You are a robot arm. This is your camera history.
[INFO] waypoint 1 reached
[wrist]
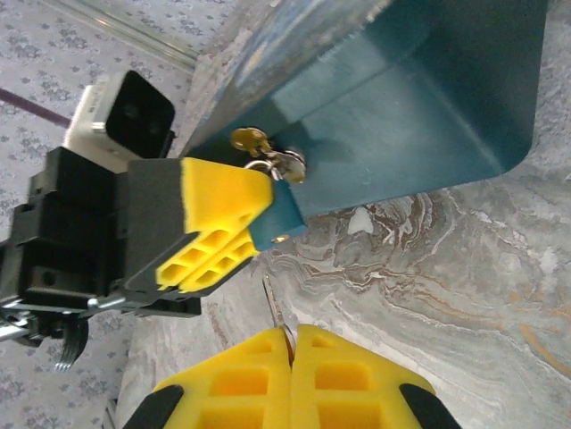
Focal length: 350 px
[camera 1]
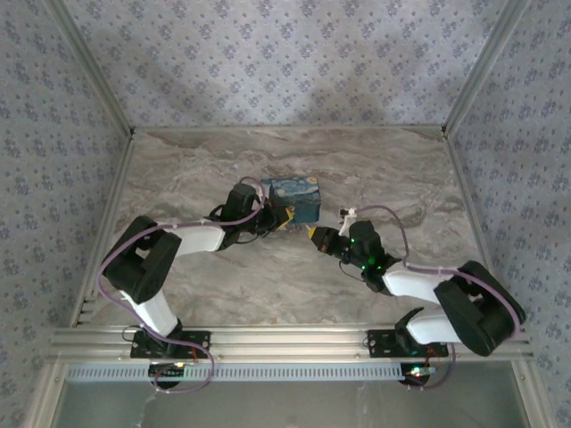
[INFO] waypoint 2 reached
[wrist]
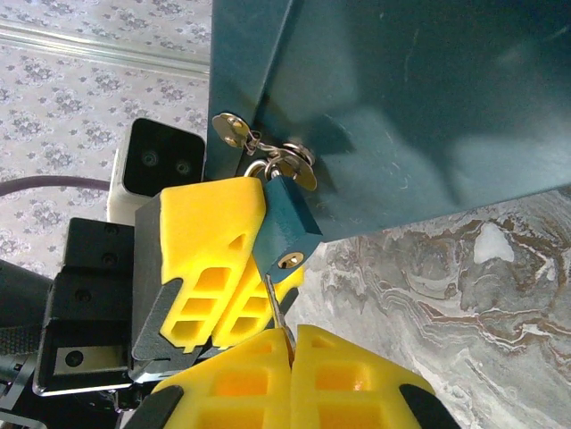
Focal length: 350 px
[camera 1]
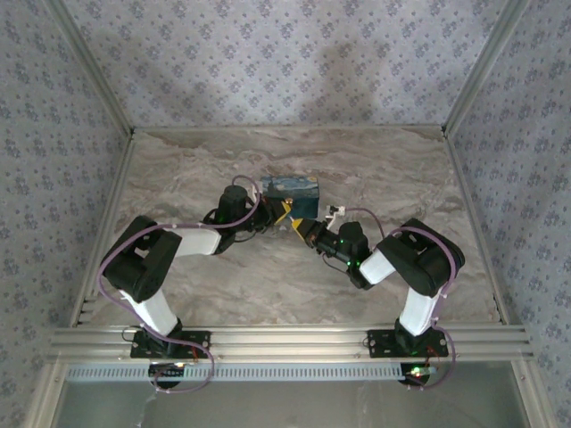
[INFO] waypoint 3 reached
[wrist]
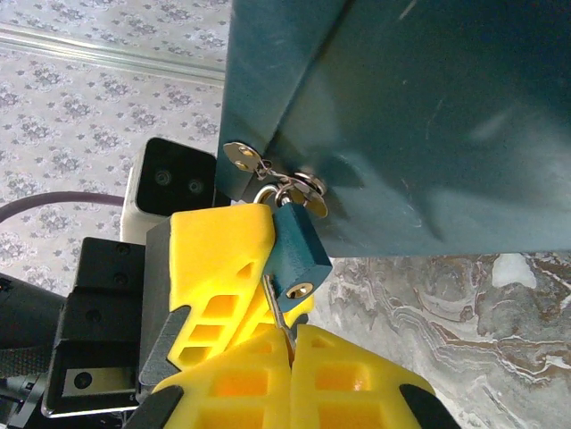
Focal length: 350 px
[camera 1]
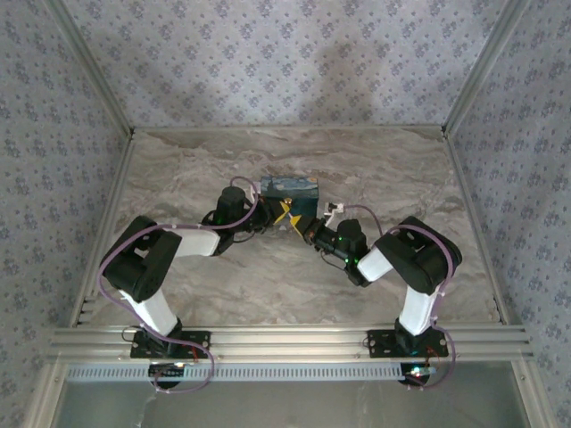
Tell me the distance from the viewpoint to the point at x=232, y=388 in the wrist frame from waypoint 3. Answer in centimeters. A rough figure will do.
Close to 7 centimeters.
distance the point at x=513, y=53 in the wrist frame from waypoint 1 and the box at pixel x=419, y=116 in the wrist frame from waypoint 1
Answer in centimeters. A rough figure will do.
I'd say 5 centimeters.
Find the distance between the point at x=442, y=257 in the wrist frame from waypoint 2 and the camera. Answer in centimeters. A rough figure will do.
That's 18 centimeters.
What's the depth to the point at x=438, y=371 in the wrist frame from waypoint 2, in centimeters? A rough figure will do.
Maybe 17 centimeters.
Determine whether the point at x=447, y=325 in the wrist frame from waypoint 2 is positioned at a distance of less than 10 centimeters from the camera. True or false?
False.
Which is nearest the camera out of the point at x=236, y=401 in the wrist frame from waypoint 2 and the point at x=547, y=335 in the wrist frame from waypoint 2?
The point at x=236, y=401 in the wrist frame from waypoint 2, I think.
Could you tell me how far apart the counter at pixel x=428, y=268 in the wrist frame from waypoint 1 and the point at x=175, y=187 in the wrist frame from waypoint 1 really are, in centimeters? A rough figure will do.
It comes to 13 centimeters.
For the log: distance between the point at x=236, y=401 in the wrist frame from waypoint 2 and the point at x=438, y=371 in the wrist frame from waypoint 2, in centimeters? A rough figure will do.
Looks like 15 centimeters.
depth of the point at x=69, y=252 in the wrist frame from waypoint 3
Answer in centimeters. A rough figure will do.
Approximately 64 centimeters.
